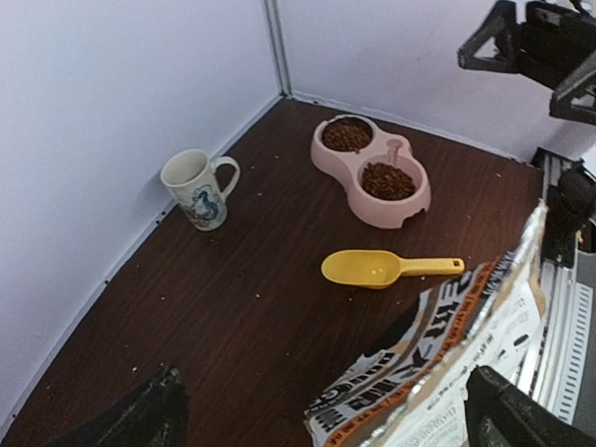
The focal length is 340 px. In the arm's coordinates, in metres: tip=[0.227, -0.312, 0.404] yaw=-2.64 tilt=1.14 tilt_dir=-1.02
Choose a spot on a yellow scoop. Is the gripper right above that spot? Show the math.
Yellow scoop: pixel (376, 269)
Spot straight below the gripper: (344, 427)
Offset right in the image ≈ 0.044 m
Offset up in the image ≈ 0.249 m
Image right, in the arm's axes = (cos(yaw), sin(yaw)) = (cos(-2.64), sin(-2.64)) = (-0.877, -0.481)
Image up, in the arm's axes = (-sin(yaw), cos(yaw)) = (0.481, -0.877)
Move = offset right * image right + offset up * image up = 0.044 * (-0.877, -0.481) + 0.249 * (0.481, -0.877) = (0.081, -0.240) m
Target = tip + move = (0.227, -0.312) + (0.081, -0.240) = (0.308, -0.552) m
Distance to move = sqrt(0.081^2 + (-0.240)^2) = 0.253 m
Lined up (within 0.02 m)? 0.253 >= 0.02, so no
